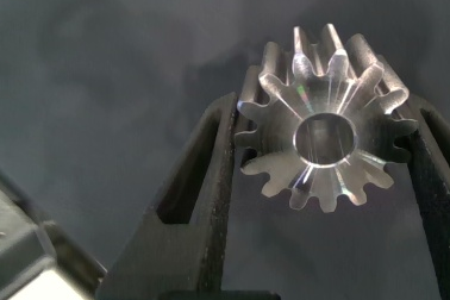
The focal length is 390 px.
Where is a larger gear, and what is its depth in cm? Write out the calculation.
Location: (327, 130)
Edges: (290, 206), (363, 39)
Size in pixels = sqrt((363 - 290)^2 + (206 - 39)^2) = 182 px
Actual size: about 5.3 cm
Depth = focal length * actual size / size in pixels = 390 * 5.3 / 182 = 11.4 cm
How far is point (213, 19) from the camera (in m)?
0.177
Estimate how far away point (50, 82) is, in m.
0.194
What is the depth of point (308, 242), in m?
0.229
